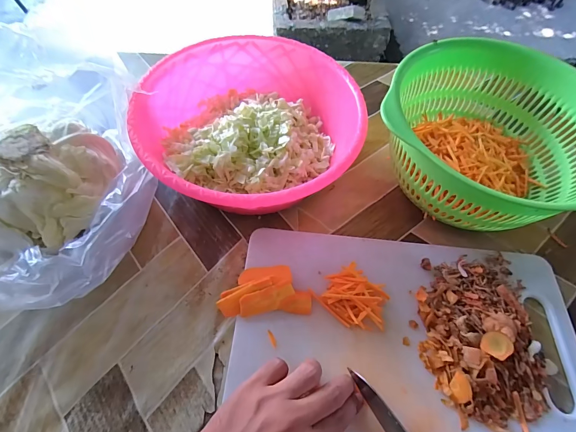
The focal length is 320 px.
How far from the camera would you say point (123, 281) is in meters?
0.322

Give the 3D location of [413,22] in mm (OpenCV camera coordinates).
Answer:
(848, -1312, 2147)

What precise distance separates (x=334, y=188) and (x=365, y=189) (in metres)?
0.039

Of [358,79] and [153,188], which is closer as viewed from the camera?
[153,188]

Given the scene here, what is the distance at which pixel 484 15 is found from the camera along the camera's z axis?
7.089 feet

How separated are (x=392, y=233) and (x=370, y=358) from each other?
0.142m

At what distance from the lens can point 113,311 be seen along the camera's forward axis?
30.7 centimetres

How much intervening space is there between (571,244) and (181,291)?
1.440ft

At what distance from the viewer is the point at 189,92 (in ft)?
1.308

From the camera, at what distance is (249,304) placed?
11.93 inches

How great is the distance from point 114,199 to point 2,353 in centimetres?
16.6

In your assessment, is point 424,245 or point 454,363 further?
point 424,245

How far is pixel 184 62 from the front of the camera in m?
0.378

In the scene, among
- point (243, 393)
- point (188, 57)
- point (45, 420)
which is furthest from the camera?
point (188, 57)

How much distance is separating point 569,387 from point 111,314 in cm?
43.4

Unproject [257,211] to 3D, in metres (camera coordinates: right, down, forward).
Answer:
(-0.035, -0.005, 0.372)

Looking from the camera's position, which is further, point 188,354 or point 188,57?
point 188,57

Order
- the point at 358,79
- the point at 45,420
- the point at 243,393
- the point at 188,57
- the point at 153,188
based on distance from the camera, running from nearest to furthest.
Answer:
1. the point at 243,393
2. the point at 45,420
3. the point at 153,188
4. the point at 188,57
5. the point at 358,79

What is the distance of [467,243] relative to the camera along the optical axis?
0.367m

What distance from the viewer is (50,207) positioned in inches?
11.66

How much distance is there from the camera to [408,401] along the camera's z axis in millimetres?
278

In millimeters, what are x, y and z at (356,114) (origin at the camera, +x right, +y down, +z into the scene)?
(74, -109, 343)

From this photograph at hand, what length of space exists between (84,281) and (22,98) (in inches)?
8.11
